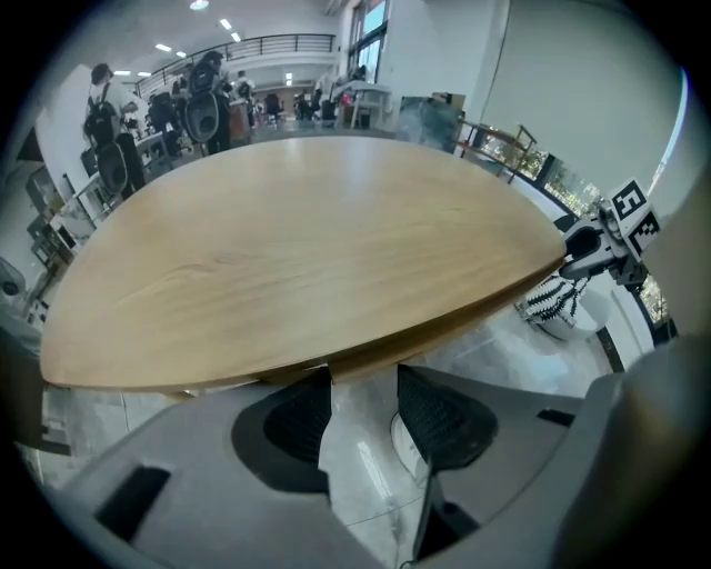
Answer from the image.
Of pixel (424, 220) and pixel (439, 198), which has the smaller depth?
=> pixel (424, 220)
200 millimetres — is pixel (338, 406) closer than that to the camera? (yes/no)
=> no
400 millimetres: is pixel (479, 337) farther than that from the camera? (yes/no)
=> yes
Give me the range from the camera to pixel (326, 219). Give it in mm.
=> 104
